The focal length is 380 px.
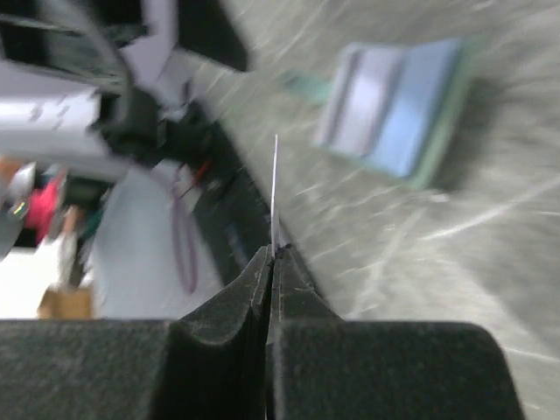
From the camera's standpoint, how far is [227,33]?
0.245m

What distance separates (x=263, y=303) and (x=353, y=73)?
28.4cm

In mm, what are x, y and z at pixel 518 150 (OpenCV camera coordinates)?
(151, -38, 235)

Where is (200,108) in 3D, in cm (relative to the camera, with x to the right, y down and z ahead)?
(-12.2, -15.7, 59.1)

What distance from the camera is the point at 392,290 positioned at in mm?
291

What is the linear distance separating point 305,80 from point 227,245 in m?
0.216

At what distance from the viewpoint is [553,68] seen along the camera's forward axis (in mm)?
226

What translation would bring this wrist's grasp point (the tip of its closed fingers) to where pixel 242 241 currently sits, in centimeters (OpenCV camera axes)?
(-4.2, 1.9, 30.6)

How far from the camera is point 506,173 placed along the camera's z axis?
239mm

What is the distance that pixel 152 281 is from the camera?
64.6 centimetres

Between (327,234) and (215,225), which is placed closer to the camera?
(327,234)

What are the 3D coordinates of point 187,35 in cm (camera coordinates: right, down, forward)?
(-6.4, -12.2, 26.5)

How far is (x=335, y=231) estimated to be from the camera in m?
0.346

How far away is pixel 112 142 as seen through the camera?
1.494 ft

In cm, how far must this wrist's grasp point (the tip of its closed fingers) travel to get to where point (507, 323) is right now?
16.7

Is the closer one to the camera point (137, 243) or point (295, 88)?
point (295, 88)

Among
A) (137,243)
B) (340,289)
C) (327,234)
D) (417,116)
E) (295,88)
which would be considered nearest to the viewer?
(417,116)

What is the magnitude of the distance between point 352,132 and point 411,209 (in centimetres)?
8.3

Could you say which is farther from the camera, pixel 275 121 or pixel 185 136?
pixel 185 136

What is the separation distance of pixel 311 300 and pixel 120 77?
0.155m

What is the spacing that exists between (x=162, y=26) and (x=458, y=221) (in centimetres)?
64.7

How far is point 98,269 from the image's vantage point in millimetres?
905

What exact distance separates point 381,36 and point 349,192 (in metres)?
0.143

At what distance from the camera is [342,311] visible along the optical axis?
0.325 meters

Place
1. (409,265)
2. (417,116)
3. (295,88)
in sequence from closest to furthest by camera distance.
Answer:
(417,116)
(409,265)
(295,88)

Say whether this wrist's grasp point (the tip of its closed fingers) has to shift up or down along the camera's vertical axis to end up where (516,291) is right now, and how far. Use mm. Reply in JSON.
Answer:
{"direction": "down", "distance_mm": 31}

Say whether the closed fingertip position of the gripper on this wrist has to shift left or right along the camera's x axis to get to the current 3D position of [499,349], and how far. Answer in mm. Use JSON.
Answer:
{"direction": "right", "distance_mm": 21}
